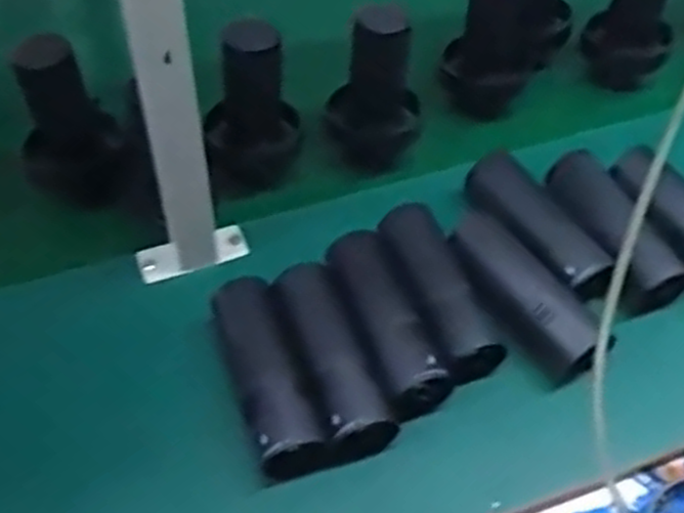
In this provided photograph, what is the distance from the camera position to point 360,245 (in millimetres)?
710

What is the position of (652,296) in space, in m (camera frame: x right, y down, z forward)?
(0.280, 0.036, 0.745)

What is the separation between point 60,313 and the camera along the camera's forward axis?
0.783 metres

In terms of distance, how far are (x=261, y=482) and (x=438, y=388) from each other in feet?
0.515

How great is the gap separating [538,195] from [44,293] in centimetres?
47.2

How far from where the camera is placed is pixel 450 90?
91.8 centimetres

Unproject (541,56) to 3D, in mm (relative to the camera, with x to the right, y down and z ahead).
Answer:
(228, -229, 945)

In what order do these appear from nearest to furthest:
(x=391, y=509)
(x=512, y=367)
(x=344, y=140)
(x=391, y=509) → (x=512, y=367) → (x=344, y=140)

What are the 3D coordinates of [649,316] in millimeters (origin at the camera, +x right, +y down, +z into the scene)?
(273, 54, 734)

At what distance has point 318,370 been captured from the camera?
65.1cm

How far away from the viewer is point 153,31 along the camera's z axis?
541mm

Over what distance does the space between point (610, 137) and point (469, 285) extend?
29.1cm

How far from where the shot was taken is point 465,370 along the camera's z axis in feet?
2.253

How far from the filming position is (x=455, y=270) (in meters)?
0.712

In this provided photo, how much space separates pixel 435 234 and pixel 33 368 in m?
0.419

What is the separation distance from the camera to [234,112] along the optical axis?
2.676ft

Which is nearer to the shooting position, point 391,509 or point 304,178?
point 391,509

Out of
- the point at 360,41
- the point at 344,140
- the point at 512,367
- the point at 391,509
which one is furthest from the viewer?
the point at 344,140

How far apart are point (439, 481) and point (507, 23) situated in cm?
51.5

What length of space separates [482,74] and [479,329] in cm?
36.6

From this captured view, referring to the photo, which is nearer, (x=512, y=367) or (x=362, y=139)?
(x=512, y=367)

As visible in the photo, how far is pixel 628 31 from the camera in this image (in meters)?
0.933
